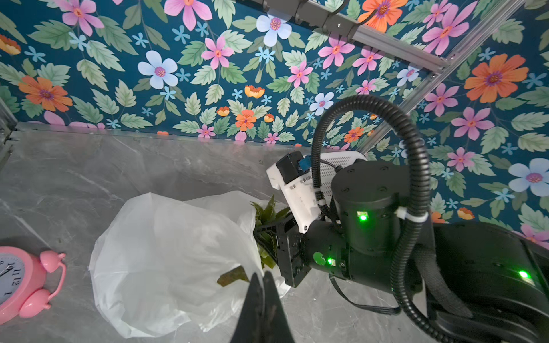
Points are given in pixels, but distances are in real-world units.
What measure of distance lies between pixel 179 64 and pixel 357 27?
1.435 feet

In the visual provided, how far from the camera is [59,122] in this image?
50.9 centimetres

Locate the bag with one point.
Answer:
(166, 252)

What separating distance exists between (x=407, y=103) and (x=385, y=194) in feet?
2.661

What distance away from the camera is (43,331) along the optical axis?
305 millimetres

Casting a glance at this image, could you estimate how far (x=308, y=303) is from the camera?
45.9 centimetres

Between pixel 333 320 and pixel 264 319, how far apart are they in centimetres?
51.0

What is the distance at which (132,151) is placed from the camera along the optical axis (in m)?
0.532

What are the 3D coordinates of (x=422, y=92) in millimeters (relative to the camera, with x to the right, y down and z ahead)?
(574, -274, 697)

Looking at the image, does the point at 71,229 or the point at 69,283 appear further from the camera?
the point at 71,229

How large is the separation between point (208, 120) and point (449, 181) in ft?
2.710

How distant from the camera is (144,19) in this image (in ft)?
1.282

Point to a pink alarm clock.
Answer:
(20, 281)

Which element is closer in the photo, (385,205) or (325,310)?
(385,205)

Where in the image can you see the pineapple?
(265,215)

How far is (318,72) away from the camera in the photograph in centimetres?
57.2

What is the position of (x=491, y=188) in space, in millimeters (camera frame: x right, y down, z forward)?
(661, 43, 560)

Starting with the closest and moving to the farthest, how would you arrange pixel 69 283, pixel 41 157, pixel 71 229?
pixel 69 283
pixel 71 229
pixel 41 157

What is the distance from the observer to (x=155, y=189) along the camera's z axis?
493mm

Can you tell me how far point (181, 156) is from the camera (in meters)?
0.575
